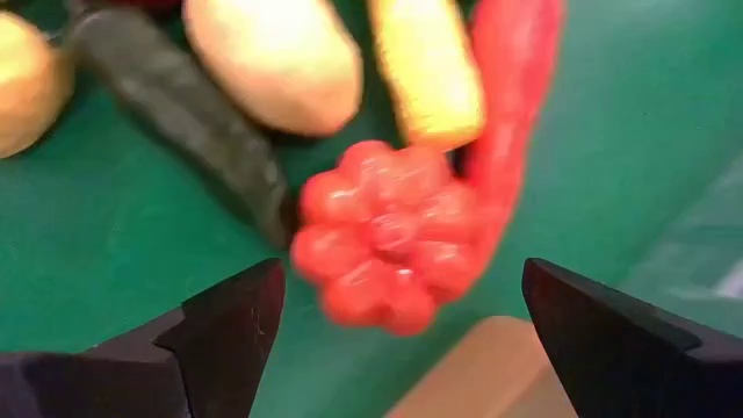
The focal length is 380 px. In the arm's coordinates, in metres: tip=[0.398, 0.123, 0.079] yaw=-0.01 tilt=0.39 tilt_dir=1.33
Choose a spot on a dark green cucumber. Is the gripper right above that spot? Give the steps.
Dark green cucumber: pixel (186, 105)
Where the gripper would land: (394, 265)
Error right in the image ≈ -0.083 m
Error up in the image ≈ 0.065 m
Image right, in the arm's axes = (cos(yaw), sin(yaw)) = (cos(-0.01), sin(-0.01)) = (1.000, -0.010)
Image up, in the arm's axes = (-sin(yaw), cos(yaw)) = (0.010, 1.000)
Move = error right · image right + error up · image up = -0.083 · (1.000, -0.010) + 0.065 · (0.010, 1.000) = (-0.082, 0.066) m
Target = tip + move = (0.398, 0.123) + (-0.082, 0.066) = (0.316, 0.189) m
Distance to move = √((-0.082)² + 0.066²) = 0.105 m
Lined up (within 0.02 m)? 0.105 ≥ 0.02, so no
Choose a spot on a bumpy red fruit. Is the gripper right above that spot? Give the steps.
Bumpy red fruit: pixel (389, 237)
Where the gripper would land: (394, 265)
Error right in the image ≈ -0.002 m
Error up in the image ≈ 0.011 m
Image right, in the arm's axes = (cos(yaw), sin(yaw)) = (cos(-0.01), sin(-0.01)) = (1.000, -0.010)
Image up, in the arm's axes = (-sin(yaw), cos(yaw)) = (0.010, 1.000)
Move = error right · image right + error up · image up = -0.002 · (1.000, -0.010) + 0.011 · (0.010, 1.000) = (-0.002, 0.011) m
Target = tip + move = (0.398, 0.123) + (-0.002, 0.011) = (0.396, 0.134) m
Distance to move = √((-0.002)² + 0.011²) = 0.011 m
Lined up (within 0.02 m)? 0.011 < 0.02, so yes
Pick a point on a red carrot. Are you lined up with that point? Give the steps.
Red carrot: pixel (510, 116)
Where the gripper would land: (394, 265)
Error right in the image ≈ 0.058 m
Error up in the image ≈ 0.065 m
Image right, in the arm's axes = (cos(yaw), sin(yaw)) = (cos(-0.01), sin(-0.01)) = (1.000, -0.010)
Image up, in the arm's axes = (-sin(yaw), cos(yaw)) = (0.010, 1.000)
Move = error right · image right + error up · image up = 0.058 · (1.000, -0.010) + 0.065 · (0.010, 1.000) = (0.059, 0.064) m
Target = tip + move = (0.398, 0.123) + (0.059, 0.064) = (0.457, 0.187) m
Distance to move = √(0.059² + 0.064²) = 0.087 m
Lined up (within 0.02 m)? 0.087 ≥ 0.02, so no
